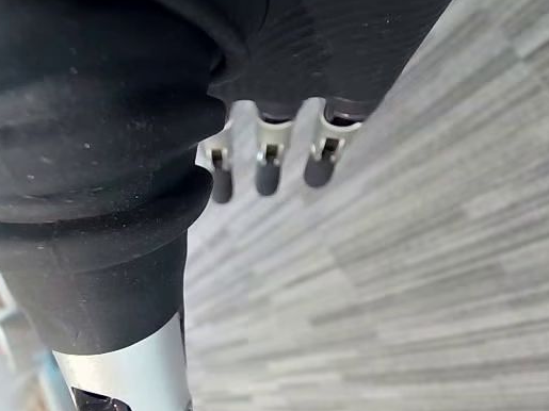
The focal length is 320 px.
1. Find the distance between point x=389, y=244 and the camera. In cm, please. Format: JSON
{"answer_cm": 64.5}
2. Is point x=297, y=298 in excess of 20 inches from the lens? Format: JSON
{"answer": true}
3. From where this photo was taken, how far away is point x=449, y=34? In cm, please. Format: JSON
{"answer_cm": 49.5}
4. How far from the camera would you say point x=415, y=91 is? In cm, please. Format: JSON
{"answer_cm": 54.4}
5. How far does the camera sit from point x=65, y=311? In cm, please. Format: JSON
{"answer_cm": 5.9}
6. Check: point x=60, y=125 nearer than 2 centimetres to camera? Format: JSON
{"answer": false}
